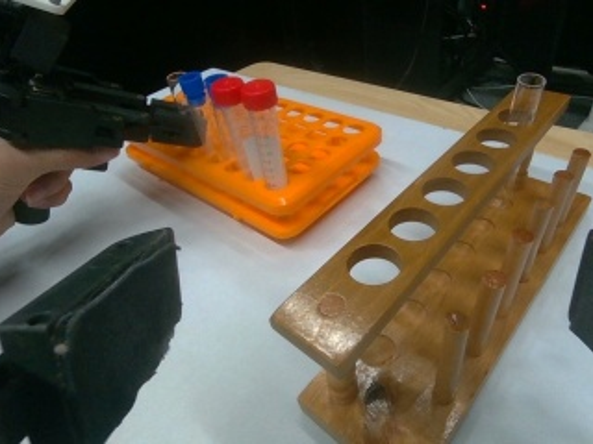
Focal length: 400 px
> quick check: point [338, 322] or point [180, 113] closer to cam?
point [338, 322]
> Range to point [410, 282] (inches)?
6
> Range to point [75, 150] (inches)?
11
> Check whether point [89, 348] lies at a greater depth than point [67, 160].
No
